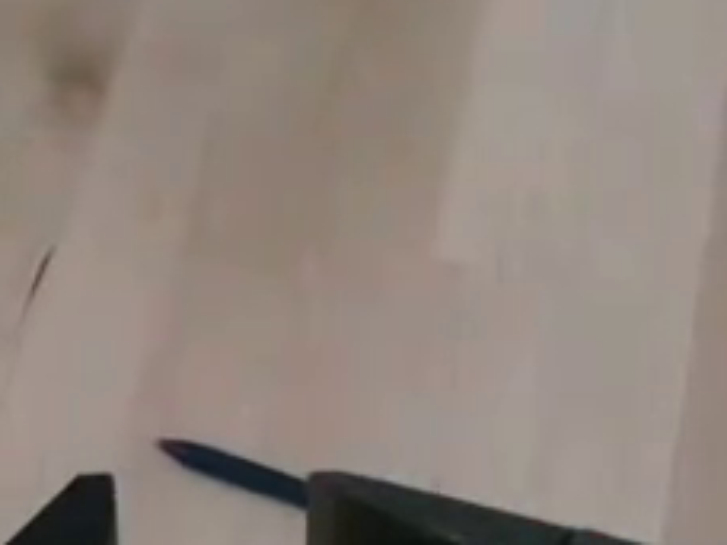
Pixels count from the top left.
1. Would you say the surface at (540, 52) lies more than 90cm from where the camera is? (Y/N)
N
2. Can you measure the surface at (406, 313) to the surface at (655, 237)?
~9.5cm
3. Determine the distance from the surface at (122, 55) to the surface at (435, 122).
~13.2cm
4. Which one's further back, the surface at (435, 122) or the surface at (294, 476)?
The surface at (435, 122)
5. What's the distance from my viewpoint to the surface at (122, 55)?
~43.4cm
6. What's the depth of the surface at (406, 313) in this frame?
~39.8cm
